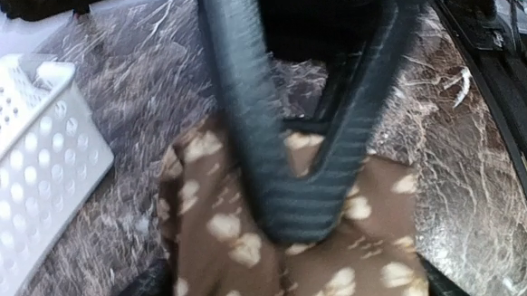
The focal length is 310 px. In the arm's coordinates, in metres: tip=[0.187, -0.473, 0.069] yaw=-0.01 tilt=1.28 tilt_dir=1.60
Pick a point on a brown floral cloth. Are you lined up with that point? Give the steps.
Brown floral cloth: at (360, 277)
Spot straight below the gripper: (289, 275)
Offset right in the picture ≈ 0.019 m
Offset up in the picture ≈ -0.015 m
Picture right, in the arm's axes = (cos(yaw), sin(yaw)) = (cos(-0.01), sin(-0.01)) = (1.000, -0.010)
Picture up, in the arm's axes = (-sin(yaw), cos(yaw)) = (0.010, 1.000)
Move = offset right × picture right + offset up × picture up = 0.019 × (1.000, -0.010) + (-0.015) × (0.010, 1.000) = (0.019, -0.015) m
New position = tip + move = (0.187, -0.473) + (0.019, -0.015) = (0.206, -0.488) m
Length of the move = √(0.019² + (-0.015)²) = 0.024 m
Lined up (within 0.02 m)? 0.024 ≥ 0.02, so no
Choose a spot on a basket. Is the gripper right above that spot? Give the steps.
Basket: at (55, 155)
Spot straight below the gripper: (289, 275)
Offset right in the picture ≈ -0.154 m
Offset up in the picture ≈ 0.071 m
Picture right, in the arm's axes = (cos(yaw), sin(yaw)) = (cos(-0.01), sin(-0.01)) = (1.000, -0.010)
Picture up, in the arm's axes = (-sin(yaw), cos(yaw)) = (0.010, 1.000)
Move = offset right × picture right + offset up × picture up = -0.154 × (1.000, -0.010) + 0.071 × (0.010, 1.000) = (-0.153, 0.073) m
New position = tip + move = (0.187, -0.473) + (-0.153, 0.073) = (0.034, -0.400) m
Length of the move = √((-0.153)² + 0.073²) = 0.170 m
Lined up (within 0.02 m)? 0.170 ≥ 0.02, so no
